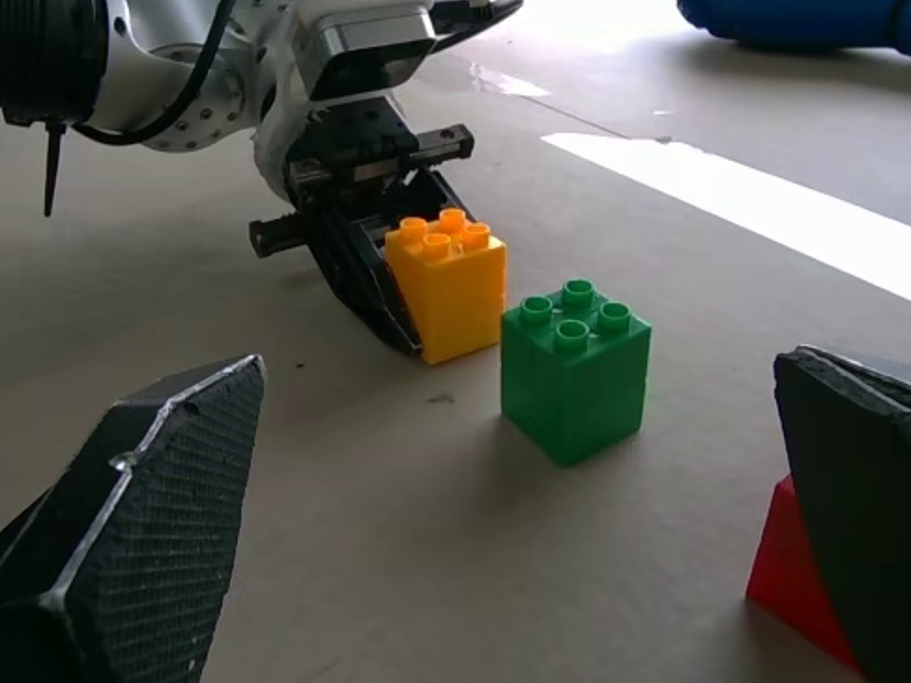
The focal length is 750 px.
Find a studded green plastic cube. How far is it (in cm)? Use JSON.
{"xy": [575, 345], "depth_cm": 19.9}
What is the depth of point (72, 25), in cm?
28.7
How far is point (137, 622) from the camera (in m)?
0.065
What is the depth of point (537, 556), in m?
0.189
